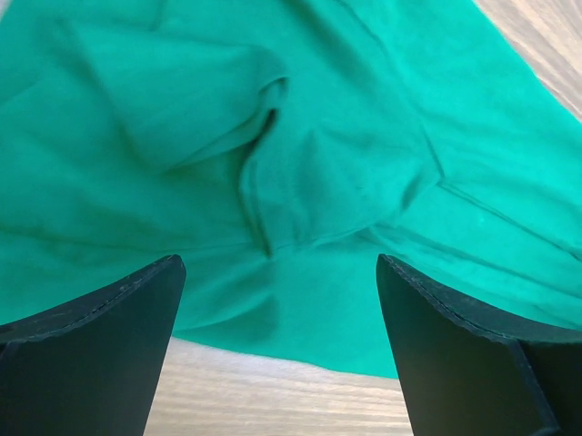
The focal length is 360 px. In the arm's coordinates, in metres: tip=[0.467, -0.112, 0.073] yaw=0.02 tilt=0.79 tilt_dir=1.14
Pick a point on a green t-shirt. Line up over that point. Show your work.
Green t-shirt: pixel (277, 143)
Going straight down, the gripper lands at: (244, 236)
Offset right in the image ≈ 0.019 m
Offset up in the image ≈ 0.050 m
Image right, in the arm's axes = (cos(yaw), sin(yaw)) = (cos(0.02), sin(0.02)) = (1.000, 0.020)
Image up, in the arm's axes = (-sin(yaw), cos(yaw)) = (-0.020, 1.000)
Move = offset right * image right + offset up * image up = 0.019 * (1.000, 0.020) + 0.050 * (-0.020, 1.000) = (0.018, 0.050) m
Target = tip + move = (0.467, -0.112) + (0.018, 0.050) = (0.485, -0.062) m
Distance to move = sqrt(0.018^2 + 0.050^2) = 0.053 m
Lined up before moving (within 0.02 m)? 0.053 >= 0.02, so no
